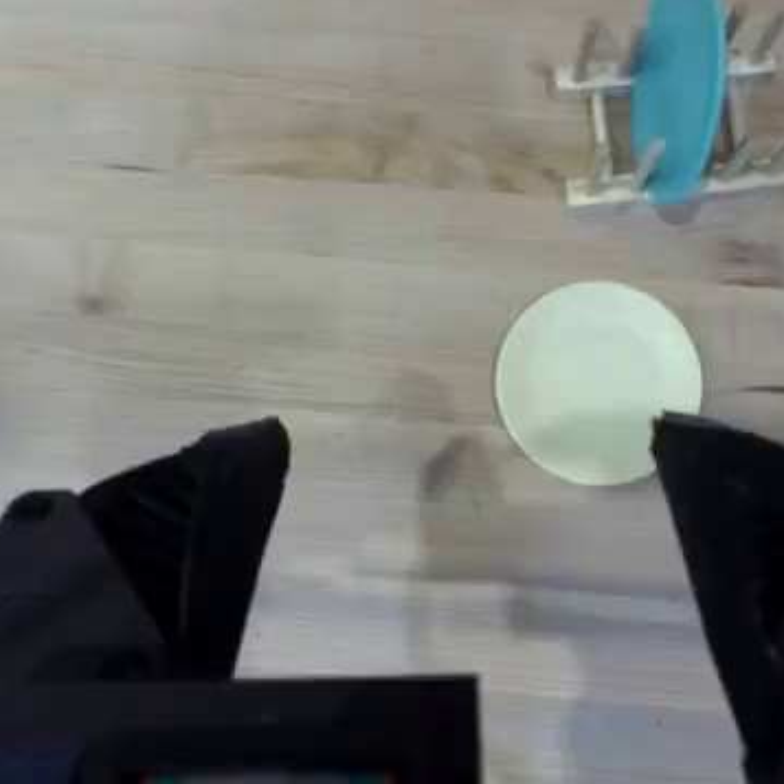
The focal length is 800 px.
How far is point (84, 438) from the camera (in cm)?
46.3
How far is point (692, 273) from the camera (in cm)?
46.3
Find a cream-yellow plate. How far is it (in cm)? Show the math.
Position in the image: (598, 367)
Endpoints: (536, 460), (655, 299)
Span in the image = √((655 - 536)² + (460 - 299)²) = 200 px
Physical span ≈ 11.3 cm
Depth = focal length · physical span / span in the image = 800 · 11.3 / 200 = 45.2 cm
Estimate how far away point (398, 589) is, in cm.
44.8
